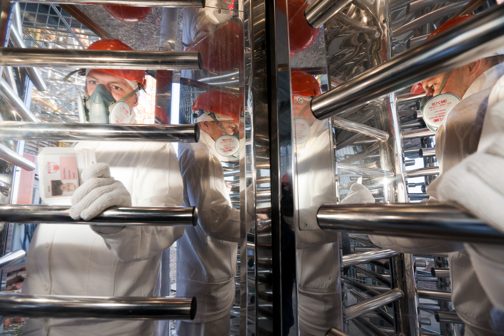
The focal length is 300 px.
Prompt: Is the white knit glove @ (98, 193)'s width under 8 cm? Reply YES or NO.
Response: NO

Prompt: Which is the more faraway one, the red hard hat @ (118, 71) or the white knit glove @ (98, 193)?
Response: red hard hat

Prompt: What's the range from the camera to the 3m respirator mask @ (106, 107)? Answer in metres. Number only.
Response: 0.757

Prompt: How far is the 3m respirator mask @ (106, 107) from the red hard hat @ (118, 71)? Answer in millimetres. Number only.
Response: 112

